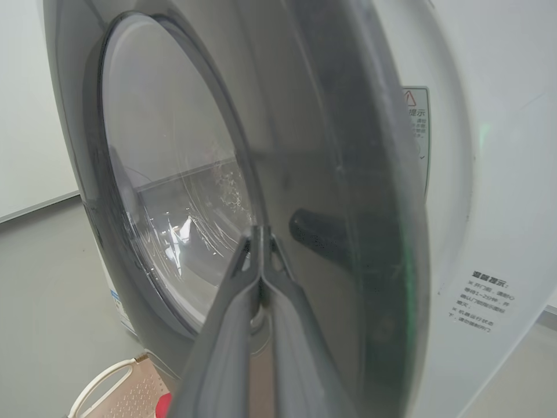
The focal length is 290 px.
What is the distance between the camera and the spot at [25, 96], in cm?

76.4 cm

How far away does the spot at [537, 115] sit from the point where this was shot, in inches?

5.8 in

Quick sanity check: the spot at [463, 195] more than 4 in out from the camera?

yes

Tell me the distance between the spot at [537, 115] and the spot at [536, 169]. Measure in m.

0.027 m

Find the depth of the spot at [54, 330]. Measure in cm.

58.5 cm

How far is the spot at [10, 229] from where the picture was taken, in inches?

33.7 in

